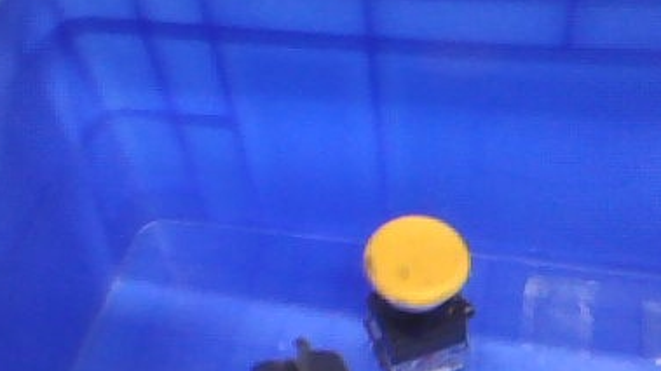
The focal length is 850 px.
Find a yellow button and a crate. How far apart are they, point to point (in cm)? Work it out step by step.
Yellow button: pixel (417, 258), depth ≈ 30.4 cm
Crate: pixel (122, 182), depth ≈ 39.7 cm
Gap in the image plane ≈ 12.7 cm
Depth gap = 39.7 - 30.4 = 9.3 cm
Straight-line distance = √(gap in the image plane² + depth gap²) = √(12.7² + 9.3²) = 15.7 cm
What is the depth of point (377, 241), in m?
0.310
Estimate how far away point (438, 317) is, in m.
0.321
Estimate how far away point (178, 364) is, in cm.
37.6
